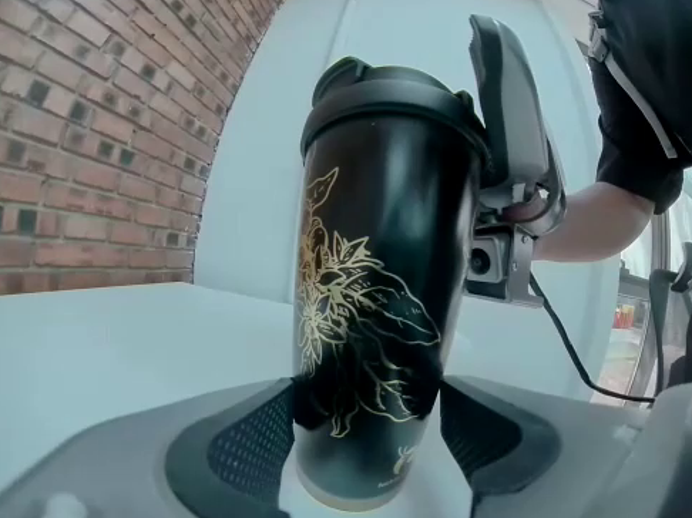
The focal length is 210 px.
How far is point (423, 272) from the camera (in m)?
0.082
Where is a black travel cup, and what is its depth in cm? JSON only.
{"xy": [393, 147], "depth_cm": 7.6}
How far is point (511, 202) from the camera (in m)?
0.115
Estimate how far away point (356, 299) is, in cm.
8.3
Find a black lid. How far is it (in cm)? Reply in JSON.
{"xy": [352, 87], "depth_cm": 7.7}
